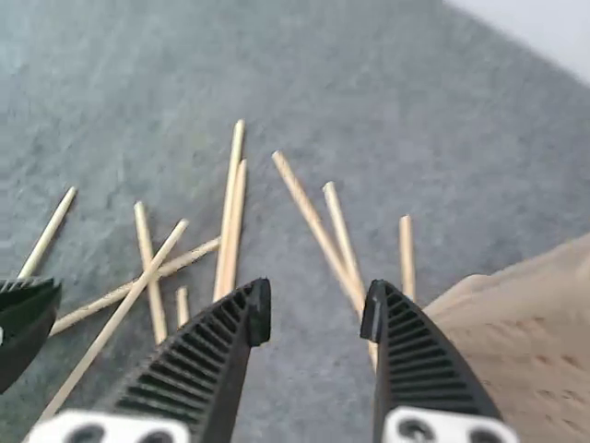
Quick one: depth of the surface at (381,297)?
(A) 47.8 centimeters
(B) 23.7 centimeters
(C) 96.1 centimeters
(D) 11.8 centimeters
(D)
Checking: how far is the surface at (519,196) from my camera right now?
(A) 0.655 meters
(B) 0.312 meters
(B)
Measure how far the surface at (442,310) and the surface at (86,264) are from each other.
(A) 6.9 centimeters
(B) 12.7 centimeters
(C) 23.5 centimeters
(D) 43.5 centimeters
(C)
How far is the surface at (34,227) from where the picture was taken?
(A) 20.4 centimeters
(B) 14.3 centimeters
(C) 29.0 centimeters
(C)
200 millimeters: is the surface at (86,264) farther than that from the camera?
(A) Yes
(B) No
(A)
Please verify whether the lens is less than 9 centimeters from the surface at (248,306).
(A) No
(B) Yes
(A)
